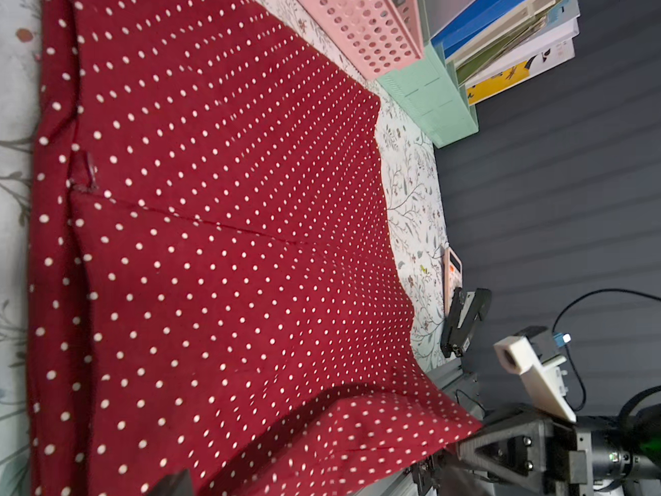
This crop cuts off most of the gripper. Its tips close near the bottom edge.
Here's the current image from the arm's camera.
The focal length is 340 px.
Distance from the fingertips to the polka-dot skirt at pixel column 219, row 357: 5in.
